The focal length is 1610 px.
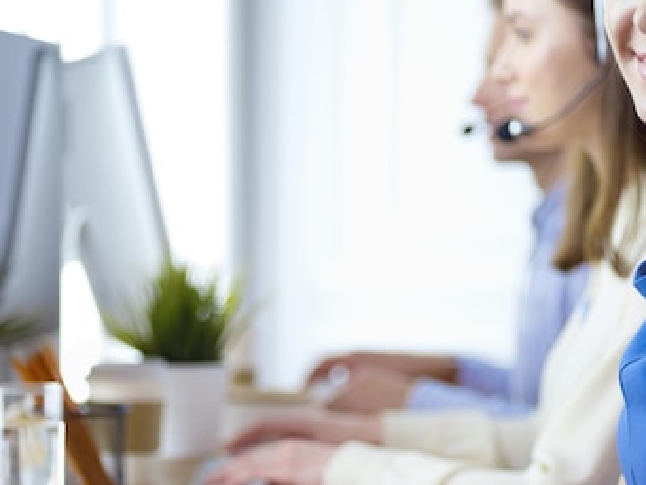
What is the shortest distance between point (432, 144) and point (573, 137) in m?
2.20

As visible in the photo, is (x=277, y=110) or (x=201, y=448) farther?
(x=277, y=110)

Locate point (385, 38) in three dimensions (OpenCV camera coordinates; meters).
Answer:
(0.17, -0.56, 4.44)

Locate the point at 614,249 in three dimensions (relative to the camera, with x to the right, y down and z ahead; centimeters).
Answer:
(36, 1, 196)

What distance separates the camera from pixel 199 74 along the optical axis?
4.08 m

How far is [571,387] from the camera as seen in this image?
6.38 feet

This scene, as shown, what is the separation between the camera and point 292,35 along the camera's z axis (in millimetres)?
4395

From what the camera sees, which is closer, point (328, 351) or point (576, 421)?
point (576, 421)

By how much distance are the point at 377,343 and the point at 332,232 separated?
334mm

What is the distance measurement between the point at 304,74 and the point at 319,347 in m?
0.75

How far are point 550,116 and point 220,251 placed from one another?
198 cm

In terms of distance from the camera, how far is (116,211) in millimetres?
2313

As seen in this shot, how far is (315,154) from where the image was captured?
4434 millimetres

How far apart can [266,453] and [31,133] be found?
50 cm

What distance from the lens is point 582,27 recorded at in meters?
2.17

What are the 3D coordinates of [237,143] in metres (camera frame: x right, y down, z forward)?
(-0.23, -0.26, 4.27)

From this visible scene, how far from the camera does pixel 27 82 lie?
1.98m

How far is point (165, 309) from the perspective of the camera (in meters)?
2.15

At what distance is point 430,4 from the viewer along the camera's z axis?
4.43 m

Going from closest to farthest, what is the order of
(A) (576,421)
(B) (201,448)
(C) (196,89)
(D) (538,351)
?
(A) (576,421) < (B) (201,448) < (D) (538,351) < (C) (196,89)

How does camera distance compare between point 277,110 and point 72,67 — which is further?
point 277,110

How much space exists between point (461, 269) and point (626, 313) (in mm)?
2592

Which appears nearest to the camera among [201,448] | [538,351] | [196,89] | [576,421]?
[576,421]
